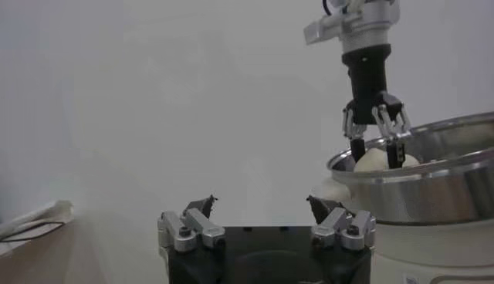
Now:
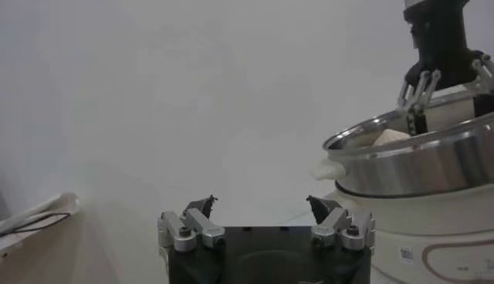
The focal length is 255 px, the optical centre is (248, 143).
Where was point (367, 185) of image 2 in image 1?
[372, 210]
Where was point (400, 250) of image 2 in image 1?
[406, 278]
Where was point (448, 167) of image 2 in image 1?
[457, 198]
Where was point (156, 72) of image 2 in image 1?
[159, 81]
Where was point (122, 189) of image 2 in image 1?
[119, 199]
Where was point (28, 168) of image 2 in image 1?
[24, 174]
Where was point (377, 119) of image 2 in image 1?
[381, 139]
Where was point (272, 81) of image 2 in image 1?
[276, 95]
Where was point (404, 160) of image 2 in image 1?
[412, 187]
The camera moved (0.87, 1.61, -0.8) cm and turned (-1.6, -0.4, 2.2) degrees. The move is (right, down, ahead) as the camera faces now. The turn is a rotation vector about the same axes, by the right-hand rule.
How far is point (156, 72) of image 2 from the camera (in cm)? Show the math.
Same point in image 1: (159, 81)
Lens distortion: small
Corrected for the turn = (159, 81) rotated by (1.6, 0.4, -2.2) degrees = (158, 77)
Parallax in y = 77 - 72 = 5 px, too small to triangulate
Depth by eye ≈ 65.8 cm
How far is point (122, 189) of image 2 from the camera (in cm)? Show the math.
Same point in image 1: (119, 199)
Lens distortion: small
Corrected for the turn = (119, 199) rotated by (1.6, 0.4, -2.2) degrees = (124, 196)
Parallax in y = 196 - 189 = 7 px, too small to triangulate
Depth by eye ≈ 66.5 cm
